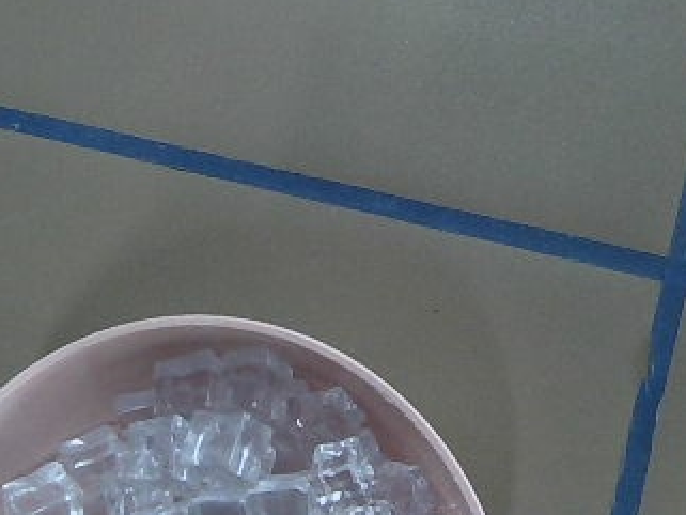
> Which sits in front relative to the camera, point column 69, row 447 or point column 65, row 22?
The nearer one is point column 69, row 447.
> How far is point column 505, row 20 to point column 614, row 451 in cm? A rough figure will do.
Straight line: 18 centimeters.
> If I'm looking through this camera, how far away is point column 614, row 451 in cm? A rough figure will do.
40 centimeters or so.
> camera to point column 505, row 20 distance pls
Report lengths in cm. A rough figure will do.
That's 42 centimeters.
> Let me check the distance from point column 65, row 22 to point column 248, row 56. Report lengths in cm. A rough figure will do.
It's about 9 centimeters.
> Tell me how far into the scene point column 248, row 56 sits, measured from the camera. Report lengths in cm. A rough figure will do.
43 centimeters from the camera.
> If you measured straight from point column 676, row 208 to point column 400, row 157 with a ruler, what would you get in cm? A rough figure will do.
Approximately 11 centimeters.
